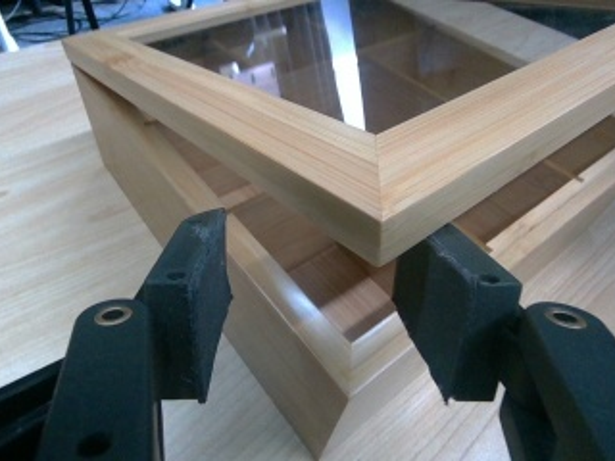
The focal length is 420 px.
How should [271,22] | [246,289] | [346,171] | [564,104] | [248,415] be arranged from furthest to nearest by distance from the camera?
[271,22] → [248,415] → [246,289] → [564,104] → [346,171]

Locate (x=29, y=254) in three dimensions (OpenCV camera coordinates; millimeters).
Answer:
(-156, 14, 222)

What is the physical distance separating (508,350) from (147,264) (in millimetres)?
196

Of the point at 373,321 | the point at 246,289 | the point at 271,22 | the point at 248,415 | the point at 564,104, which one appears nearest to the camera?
the point at 564,104

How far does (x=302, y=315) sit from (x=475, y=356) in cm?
6.3

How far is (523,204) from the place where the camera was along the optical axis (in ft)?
0.710

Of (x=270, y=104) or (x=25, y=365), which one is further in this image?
(x=25, y=365)

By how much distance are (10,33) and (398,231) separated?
204.8 centimetres

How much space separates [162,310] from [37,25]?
2077 mm

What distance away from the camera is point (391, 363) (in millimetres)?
128

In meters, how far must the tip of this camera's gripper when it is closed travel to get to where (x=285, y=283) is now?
0.029

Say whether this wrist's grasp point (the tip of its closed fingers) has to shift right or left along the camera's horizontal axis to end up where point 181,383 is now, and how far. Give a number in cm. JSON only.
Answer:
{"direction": "left", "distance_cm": 2.4}

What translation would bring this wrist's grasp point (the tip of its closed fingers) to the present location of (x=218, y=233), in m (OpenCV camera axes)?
(-0.020, -0.007, -0.022)

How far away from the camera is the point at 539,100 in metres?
0.114

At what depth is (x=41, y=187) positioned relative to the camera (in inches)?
10.12

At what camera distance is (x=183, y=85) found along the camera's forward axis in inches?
5.81

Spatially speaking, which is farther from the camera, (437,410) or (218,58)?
(218,58)

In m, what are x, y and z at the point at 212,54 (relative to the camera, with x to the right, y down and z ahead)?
(-0.053, -0.097, 0.227)

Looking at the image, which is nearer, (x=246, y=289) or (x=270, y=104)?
(x=270, y=104)

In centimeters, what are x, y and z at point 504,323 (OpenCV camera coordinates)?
(3.4, 1.6, 7.5)

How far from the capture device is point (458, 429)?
0.614 ft

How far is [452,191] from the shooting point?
87mm

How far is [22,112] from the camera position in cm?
30.6

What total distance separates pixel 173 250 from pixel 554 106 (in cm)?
9.9

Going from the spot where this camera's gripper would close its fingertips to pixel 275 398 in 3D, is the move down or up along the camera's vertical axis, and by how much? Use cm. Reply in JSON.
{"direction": "down", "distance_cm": 6.5}

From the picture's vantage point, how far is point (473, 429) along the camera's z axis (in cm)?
18.8

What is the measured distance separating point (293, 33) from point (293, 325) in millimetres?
193
